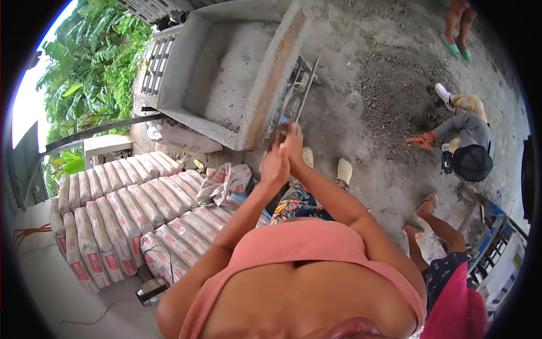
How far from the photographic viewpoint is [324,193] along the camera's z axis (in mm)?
387

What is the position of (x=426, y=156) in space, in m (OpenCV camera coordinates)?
(1.126, -0.166, 0.861)

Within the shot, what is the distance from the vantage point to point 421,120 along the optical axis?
74.9 cm

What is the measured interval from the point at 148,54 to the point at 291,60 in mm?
1092

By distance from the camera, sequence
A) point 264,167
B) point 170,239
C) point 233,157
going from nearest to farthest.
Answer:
point 264,167 < point 170,239 < point 233,157

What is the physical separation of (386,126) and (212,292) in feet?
4.21

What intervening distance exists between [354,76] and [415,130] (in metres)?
0.57

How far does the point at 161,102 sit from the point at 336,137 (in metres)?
1.10

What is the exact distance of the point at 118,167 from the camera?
121.2cm

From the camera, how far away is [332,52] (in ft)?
3.16

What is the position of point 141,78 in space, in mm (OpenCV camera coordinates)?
(-888, -700, 799)

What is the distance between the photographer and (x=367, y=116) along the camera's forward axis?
101.7 centimetres

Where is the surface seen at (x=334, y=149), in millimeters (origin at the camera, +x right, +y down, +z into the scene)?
(464, -213, 1182)

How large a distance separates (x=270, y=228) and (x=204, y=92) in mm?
568

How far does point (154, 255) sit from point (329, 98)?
1552 mm

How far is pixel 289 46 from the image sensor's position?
1.201ft

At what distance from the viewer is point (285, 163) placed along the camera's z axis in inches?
15.22

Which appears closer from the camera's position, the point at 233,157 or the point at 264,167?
the point at 264,167

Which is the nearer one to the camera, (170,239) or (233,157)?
(170,239)

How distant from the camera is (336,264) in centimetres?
21.6

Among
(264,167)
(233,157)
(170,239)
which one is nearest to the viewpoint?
(264,167)

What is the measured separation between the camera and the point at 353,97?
3.391 ft
